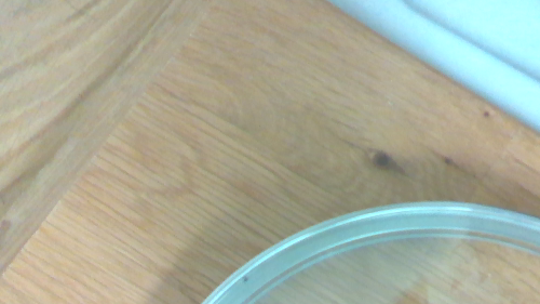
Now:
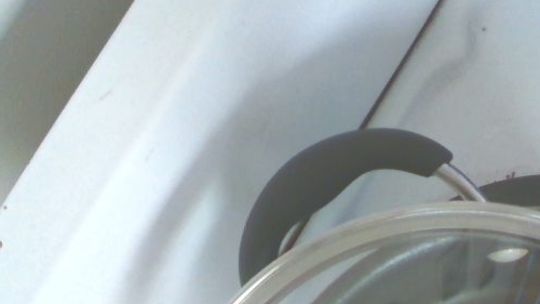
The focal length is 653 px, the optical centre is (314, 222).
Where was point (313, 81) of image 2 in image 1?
out of view
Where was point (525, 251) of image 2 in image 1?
out of view
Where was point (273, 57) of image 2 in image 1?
out of view
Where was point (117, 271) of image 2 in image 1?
out of view
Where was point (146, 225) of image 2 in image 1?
out of view
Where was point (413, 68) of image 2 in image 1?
out of view
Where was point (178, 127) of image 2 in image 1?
out of view
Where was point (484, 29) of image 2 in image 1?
out of view
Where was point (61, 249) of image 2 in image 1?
out of view
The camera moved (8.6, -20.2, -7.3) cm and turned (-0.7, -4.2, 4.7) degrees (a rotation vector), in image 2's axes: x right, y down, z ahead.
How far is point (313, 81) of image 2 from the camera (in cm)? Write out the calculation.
Same point in image 1: out of view, so can't triangulate
Depth ≈ 24.7 cm
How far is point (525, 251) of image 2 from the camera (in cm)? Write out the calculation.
Same point in image 1: out of view, so can't triangulate
Depth ≈ 18.2 cm
